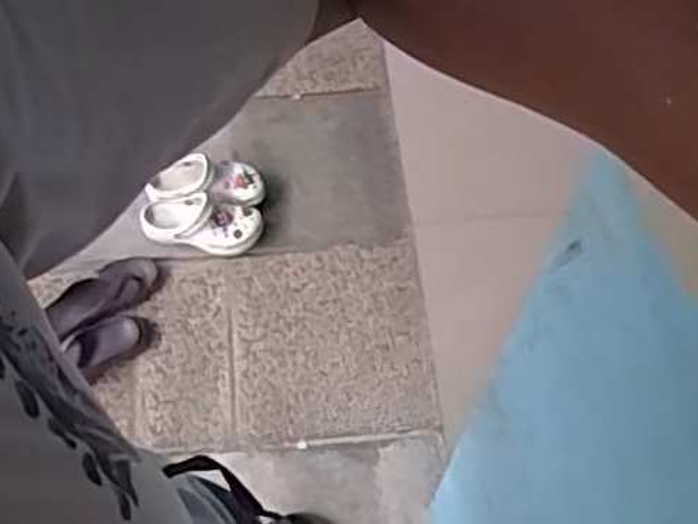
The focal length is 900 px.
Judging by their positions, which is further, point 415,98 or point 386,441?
point 415,98

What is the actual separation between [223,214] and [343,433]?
0.516m

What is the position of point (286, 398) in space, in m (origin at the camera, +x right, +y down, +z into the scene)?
(-0.123, 0.271, 1.787)

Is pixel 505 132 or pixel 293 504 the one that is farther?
pixel 505 132

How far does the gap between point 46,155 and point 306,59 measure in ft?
6.591

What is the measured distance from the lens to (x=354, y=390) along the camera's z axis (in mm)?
1784

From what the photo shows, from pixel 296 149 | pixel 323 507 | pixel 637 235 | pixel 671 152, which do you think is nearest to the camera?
pixel 671 152

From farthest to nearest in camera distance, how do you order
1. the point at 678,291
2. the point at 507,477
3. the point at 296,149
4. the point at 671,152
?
1. the point at 296,149
2. the point at 507,477
3. the point at 678,291
4. the point at 671,152

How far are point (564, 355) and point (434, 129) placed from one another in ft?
4.861

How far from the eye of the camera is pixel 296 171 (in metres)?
2.052

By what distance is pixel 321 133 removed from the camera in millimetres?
2106

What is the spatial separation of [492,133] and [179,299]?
2.721 feet

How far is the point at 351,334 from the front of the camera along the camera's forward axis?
185.0cm

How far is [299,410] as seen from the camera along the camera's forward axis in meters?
1.773

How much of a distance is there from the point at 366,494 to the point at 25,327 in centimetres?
146.1

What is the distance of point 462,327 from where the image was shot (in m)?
1.847

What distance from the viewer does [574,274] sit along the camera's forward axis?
71.3 centimetres

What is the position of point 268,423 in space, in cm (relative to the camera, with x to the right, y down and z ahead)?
(-15.8, 31.4, 176.1)

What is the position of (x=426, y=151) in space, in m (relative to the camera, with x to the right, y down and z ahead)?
(0.187, -0.265, 2.154)

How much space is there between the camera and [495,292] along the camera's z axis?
1.865 meters

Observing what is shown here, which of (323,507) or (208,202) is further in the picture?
(208,202)

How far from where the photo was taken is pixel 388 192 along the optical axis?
2017 mm

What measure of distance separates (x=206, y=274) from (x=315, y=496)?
0.518 meters
